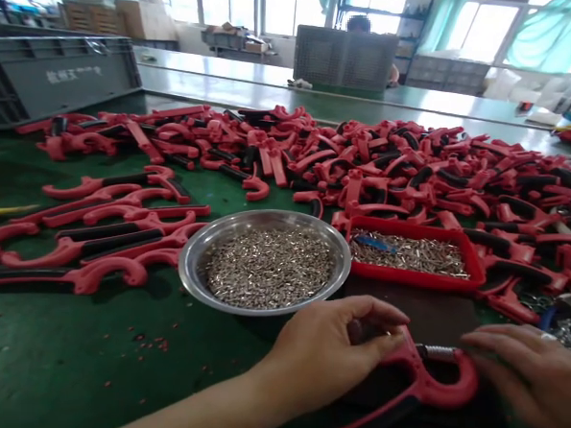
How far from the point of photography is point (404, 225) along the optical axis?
425 mm

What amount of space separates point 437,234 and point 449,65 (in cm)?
567.8

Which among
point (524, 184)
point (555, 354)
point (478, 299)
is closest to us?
point (555, 354)

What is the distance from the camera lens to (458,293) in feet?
1.167

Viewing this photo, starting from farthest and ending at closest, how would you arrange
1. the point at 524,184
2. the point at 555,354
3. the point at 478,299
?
the point at 524,184, the point at 478,299, the point at 555,354

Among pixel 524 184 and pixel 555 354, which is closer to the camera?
pixel 555 354

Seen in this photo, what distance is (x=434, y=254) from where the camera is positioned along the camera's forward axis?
408 millimetres

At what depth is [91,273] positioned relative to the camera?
1.174ft

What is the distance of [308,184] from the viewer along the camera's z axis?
1.942ft

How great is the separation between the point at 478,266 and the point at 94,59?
1151 mm

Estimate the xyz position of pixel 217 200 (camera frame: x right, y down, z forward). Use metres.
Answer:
(-0.112, -0.035, 0.539)

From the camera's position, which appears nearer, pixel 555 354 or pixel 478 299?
pixel 555 354

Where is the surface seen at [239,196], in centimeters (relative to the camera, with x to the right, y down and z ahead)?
(-7.7, -4.5, 54.6)

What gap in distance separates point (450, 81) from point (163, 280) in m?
5.883

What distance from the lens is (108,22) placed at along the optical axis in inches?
200.70

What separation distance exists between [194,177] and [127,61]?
2.615 feet

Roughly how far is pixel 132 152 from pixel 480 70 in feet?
20.145

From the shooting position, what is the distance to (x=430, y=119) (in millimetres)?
4845

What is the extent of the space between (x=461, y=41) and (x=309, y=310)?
21.323ft

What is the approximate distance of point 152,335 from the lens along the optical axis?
33.2cm

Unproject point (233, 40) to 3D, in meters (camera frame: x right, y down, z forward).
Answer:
(-0.981, -4.325, 5.272)

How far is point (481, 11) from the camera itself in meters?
3.824
